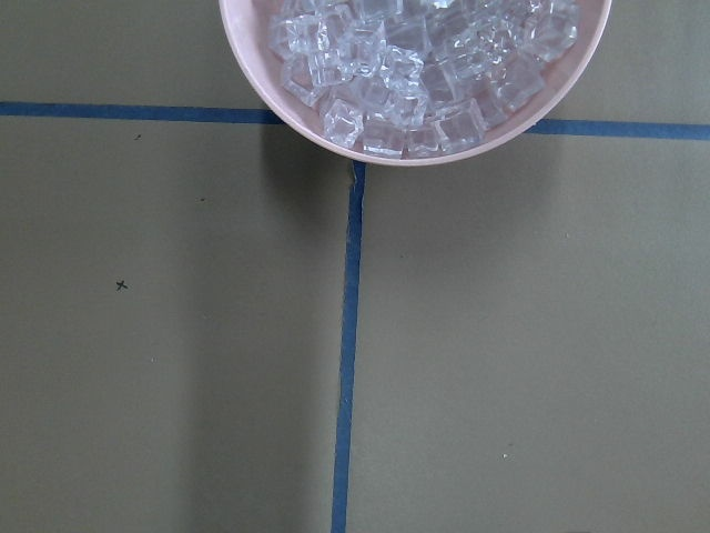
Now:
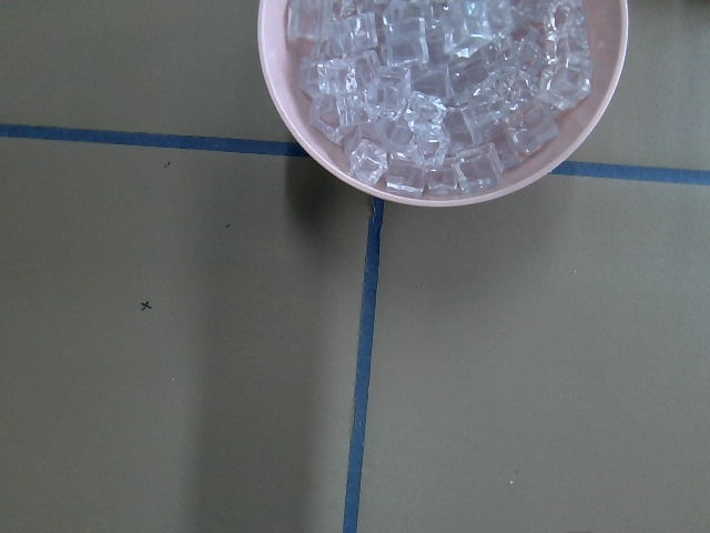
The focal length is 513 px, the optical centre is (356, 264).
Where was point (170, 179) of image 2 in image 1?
[141, 152]
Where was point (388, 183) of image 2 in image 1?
[365, 146]
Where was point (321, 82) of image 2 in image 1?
[291, 40]
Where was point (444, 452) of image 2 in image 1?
[434, 427]
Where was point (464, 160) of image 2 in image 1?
[444, 118]
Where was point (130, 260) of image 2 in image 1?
[103, 238]
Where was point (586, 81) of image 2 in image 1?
[572, 28]
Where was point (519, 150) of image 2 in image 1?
[503, 106]
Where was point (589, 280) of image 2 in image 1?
[582, 244]
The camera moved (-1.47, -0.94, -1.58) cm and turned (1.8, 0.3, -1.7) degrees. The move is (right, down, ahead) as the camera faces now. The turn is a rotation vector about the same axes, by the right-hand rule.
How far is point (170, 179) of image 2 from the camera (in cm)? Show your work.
In image 1: (141, 152)
Lens distortion: small
With the camera's turn undone = (141, 152) rotated by (-1.8, -0.3, 1.7) degrees = (142, 162)
Shift in x = 142 − 170 = -28 px
Pixels from centre = 142 − 356 = -214 px
Depth = (focal length × move right − pixels from centre × move ahead) ÷ shift = (513 × (-1.47) − (-214) × (-1.58)) ÷ (-28) = (-754.11 − 338.12) ÷ (-28) = -1092.23 ÷ (-28) = 39.0 cm
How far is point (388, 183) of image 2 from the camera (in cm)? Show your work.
In image 1: (365, 146)
Lens distortion: small
With the camera's turn undone = (365, 146) rotated by (-1.8, -0.3, 1.7) degrees = (365, 163)
Shift in x = 365 − 388 = -23 px
Pixels from centre = 365 − 356 = 9 px
Depth = (focal length × move right − pixels from centre × move ahead) ÷ shift = (513 × (-1.47) − 9 × (-1.58)) ÷ (-23) = (-754.11 − (-14.22)) ÷ (-23) = -739.89 ÷ (-23) = 32.2 cm
